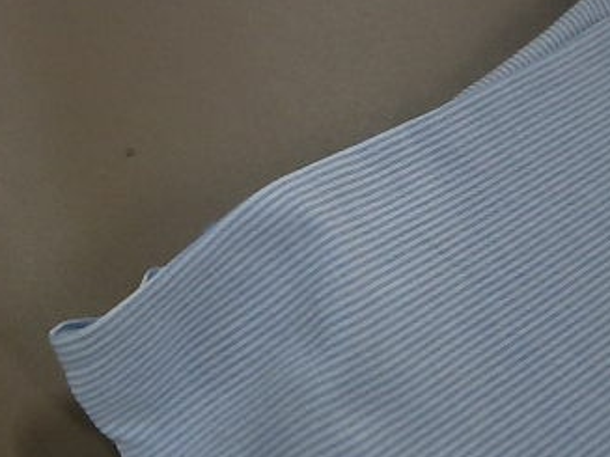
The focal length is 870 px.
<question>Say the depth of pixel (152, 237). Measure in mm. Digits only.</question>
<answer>283</answer>
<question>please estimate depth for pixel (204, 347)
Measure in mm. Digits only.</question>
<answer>262</answer>
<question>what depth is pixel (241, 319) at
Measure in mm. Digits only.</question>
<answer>269</answer>
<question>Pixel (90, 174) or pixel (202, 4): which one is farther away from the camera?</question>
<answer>pixel (202, 4)</answer>
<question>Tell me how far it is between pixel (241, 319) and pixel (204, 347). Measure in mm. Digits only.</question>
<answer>15</answer>
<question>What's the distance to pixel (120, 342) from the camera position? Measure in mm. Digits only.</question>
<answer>258</answer>
